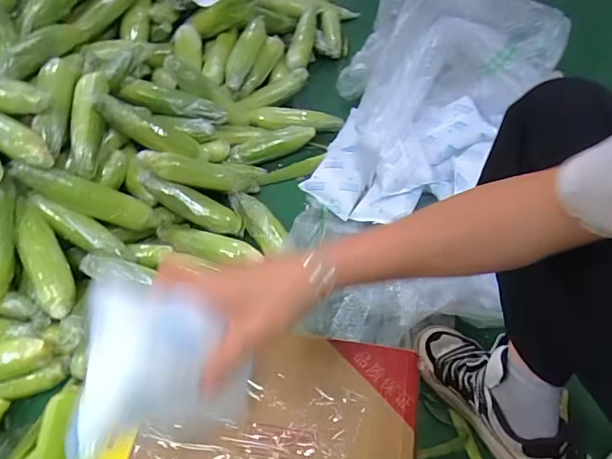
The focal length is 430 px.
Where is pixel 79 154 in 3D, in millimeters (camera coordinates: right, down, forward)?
(-391, -130, 783)

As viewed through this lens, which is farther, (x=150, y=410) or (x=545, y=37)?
(x=545, y=37)

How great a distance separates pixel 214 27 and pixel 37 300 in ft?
2.33

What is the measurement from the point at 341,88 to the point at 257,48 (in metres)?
0.24

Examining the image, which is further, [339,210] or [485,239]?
[339,210]

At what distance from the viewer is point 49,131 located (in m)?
0.79

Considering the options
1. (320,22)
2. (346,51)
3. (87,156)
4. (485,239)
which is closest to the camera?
(485,239)

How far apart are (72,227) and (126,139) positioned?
0.20m

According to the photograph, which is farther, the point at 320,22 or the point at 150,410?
the point at 320,22

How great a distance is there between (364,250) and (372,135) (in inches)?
20.32

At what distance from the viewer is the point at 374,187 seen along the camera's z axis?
0.84 m

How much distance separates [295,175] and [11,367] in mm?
607

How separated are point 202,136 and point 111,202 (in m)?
0.22

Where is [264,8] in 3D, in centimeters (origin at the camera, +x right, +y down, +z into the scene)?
(-10.1, -55.5, 110.1)

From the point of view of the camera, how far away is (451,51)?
0.88m

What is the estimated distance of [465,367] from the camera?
0.58 m

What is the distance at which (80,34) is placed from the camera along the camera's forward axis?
0.88m

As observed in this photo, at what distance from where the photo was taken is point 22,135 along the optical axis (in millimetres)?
725

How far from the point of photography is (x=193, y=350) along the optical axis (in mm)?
320

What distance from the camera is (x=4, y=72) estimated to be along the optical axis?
2.625 ft

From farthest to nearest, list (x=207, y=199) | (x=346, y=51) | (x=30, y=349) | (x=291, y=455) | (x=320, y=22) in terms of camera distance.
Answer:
(x=320, y=22) → (x=346, y=51) → (x=207, y=199) → (x=30, y=349) → (x=291, y=455)

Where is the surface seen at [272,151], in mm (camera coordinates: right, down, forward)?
(-75, -179, 1000)

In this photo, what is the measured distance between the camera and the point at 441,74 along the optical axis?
938 mm
